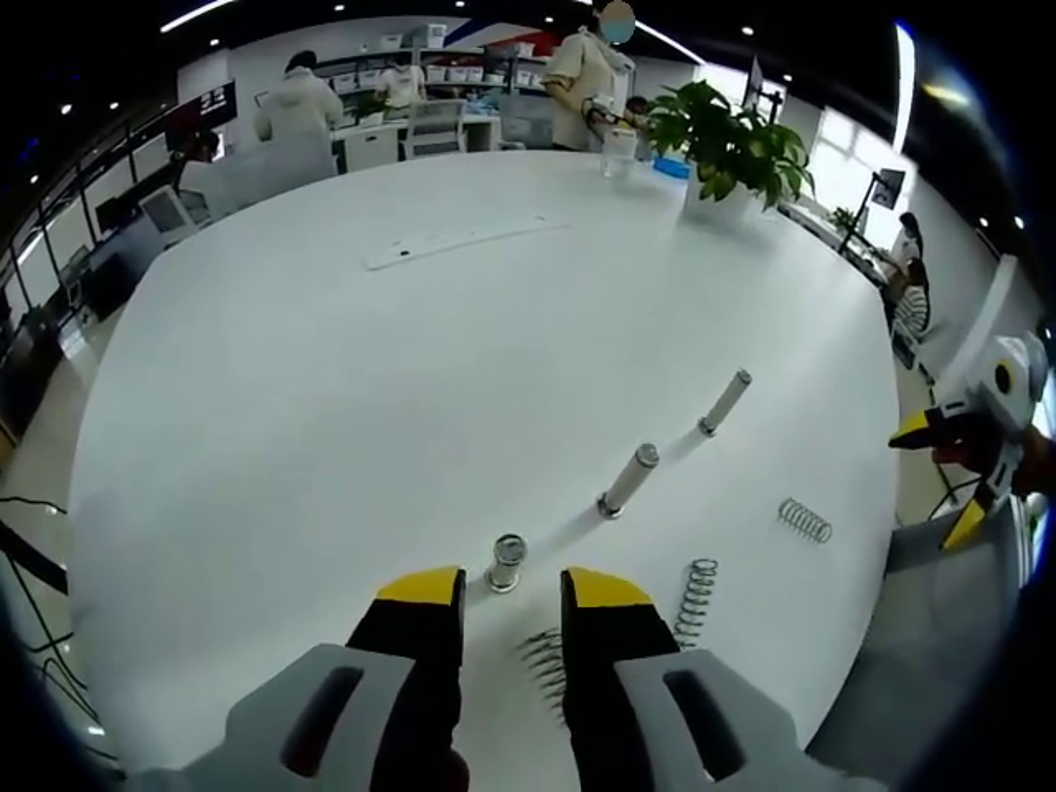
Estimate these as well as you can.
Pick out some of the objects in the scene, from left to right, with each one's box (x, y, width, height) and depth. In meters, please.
white desk: [71, 152, 827, 638]; 0.229 m
white desk: [332, 114, 170, 58]; 2.311 m
white plastic strip: [363, 214, 208, 57]; 0.364 m
office chair: [404, 99, 63, 61]; 2.031 m
silver metal cylinder: [485, 535, 41, 59]; 0.137 m
metal coil spring: [516, 627, 50, 99]; 0.139 m
silver metal cylinder: [597, 444, 63, 76]; 0.182 m
blue object: [653, 157, 37, 23]; 0.976 m
metal coil spring: [673, 558, 45, 92]; 0.168 m
silver metal cylinder: [698, 370, 54, 66]; 0.229 m

